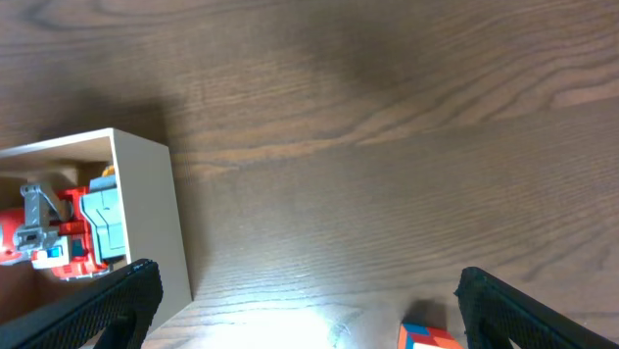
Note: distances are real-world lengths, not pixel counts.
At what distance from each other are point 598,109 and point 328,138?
0.300 meters

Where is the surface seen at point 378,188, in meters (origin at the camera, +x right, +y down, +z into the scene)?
(0.077, 0.016, 0.358)

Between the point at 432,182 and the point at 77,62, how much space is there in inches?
17.95

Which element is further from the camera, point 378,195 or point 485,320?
point 378,195

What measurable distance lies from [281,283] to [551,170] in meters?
0.323

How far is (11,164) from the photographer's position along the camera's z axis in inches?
12.17

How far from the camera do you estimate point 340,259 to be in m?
0.354

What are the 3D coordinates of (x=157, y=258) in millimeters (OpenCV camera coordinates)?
(-146, 80, 302)

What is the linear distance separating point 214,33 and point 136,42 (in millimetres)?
100

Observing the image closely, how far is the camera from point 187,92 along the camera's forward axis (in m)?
0.381

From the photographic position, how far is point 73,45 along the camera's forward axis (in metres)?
0.395

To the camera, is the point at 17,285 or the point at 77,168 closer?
the point at 17,285

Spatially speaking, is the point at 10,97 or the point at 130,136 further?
the point at 10,97

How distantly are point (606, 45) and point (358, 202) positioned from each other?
329 millimetres

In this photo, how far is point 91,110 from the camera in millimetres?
386

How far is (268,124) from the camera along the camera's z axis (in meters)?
0.372

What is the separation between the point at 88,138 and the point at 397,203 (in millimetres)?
308

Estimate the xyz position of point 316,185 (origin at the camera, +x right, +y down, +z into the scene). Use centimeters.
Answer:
(0.8, 1.3, 36.2)

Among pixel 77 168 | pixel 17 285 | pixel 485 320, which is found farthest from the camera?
pixel 77 168

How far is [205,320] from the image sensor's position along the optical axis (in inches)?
14.04

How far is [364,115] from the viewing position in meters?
0.366

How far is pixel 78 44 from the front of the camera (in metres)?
0.395

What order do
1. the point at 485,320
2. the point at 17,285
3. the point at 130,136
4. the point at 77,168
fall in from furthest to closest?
the point at 77,168 → the point at 17,285 → the point at 130,136 → the point at 485,320
